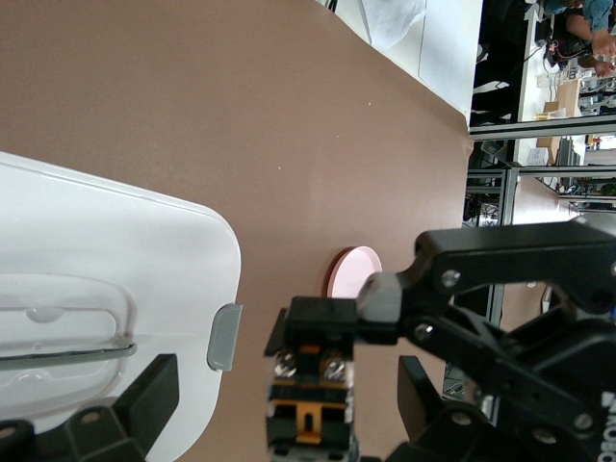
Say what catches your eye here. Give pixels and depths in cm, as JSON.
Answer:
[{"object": "orange switch", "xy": [311, 397], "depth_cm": 14.4}]

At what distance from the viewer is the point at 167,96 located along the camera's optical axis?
451 mm

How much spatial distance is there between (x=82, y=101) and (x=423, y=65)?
2.654ft

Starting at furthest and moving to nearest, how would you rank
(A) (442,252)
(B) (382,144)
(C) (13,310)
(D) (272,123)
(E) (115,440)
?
(B) (382,144)
(D) (272,123)
(C) (13,310)
(A) (442,252)
(E) (115,440)

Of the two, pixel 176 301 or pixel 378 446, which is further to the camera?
pixel 378 446

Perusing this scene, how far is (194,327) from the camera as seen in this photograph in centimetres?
33.3

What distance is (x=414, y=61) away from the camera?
895 mm

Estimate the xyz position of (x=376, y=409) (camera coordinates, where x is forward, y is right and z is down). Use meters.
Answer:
(0.935, 0.166, 0.439)

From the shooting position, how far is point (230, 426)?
0.578 m

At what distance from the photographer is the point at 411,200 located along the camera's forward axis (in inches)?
37.20

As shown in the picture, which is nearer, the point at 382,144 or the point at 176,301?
the point at 176,301

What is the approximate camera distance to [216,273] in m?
0.346

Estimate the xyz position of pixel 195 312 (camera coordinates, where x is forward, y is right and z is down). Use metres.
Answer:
(0.332, -0.103, 0.069)

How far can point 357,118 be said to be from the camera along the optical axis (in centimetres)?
74.3

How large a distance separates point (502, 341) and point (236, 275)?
0.817 feet

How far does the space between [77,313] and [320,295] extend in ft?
1.606

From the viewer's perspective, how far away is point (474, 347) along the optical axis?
0.533ft

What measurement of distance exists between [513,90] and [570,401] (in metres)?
1.985
